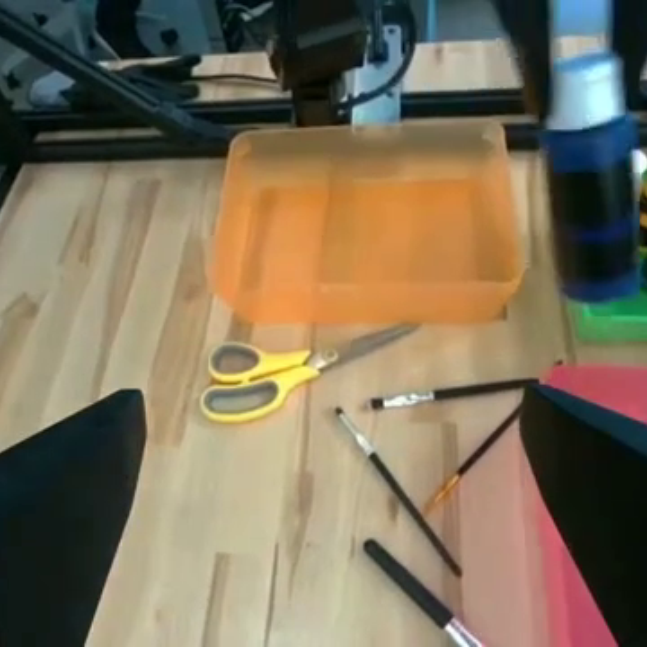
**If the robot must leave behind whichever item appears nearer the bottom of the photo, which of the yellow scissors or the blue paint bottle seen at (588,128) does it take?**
The blue paint bottle.

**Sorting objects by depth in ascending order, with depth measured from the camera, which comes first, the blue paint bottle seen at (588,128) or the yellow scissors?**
The blue paint bottle.

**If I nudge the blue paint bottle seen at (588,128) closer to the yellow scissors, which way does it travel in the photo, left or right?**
Left.

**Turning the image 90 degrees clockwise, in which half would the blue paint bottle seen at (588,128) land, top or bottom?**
Bottom.

